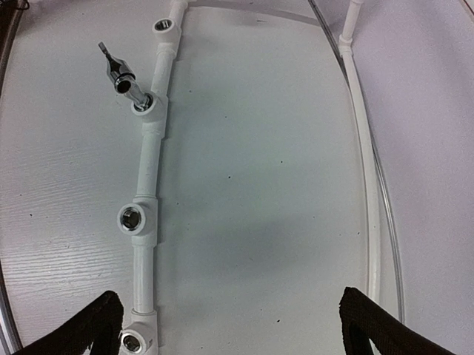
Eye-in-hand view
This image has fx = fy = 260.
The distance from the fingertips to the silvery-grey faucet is 28.0 cm.
